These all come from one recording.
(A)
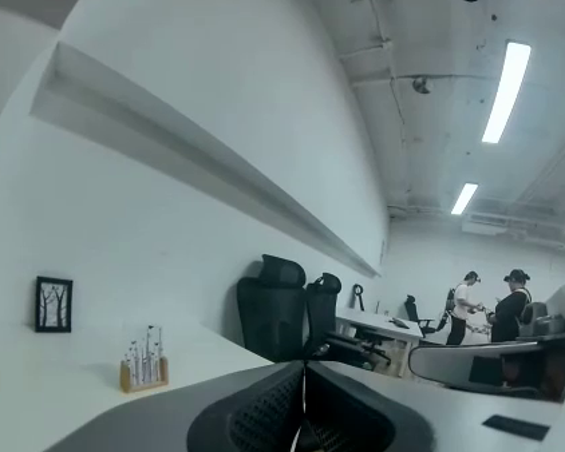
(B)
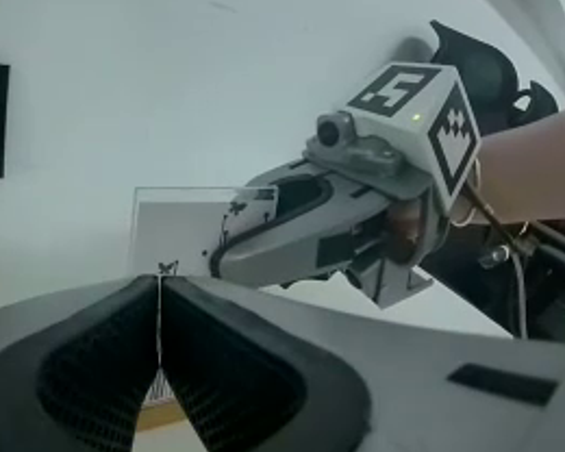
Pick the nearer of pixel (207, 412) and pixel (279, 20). Should be pixel (207, 412).
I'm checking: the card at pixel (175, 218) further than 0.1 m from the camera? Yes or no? Yes
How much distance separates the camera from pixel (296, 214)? That's 0.20 m.
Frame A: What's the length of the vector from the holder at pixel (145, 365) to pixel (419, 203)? Around 4.83 m, point to point.
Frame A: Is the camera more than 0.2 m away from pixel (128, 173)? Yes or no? Yes
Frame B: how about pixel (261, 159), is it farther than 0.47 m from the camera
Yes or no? Yes
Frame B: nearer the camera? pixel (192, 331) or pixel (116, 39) Pixel (192, 331) is in front.
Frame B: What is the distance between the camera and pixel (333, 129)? Estimated at 0.23 m.
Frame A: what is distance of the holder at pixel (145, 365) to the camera The camera is 0.32 m from the holder at pixel (145, 365).
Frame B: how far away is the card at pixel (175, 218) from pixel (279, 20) approx 0.47 m
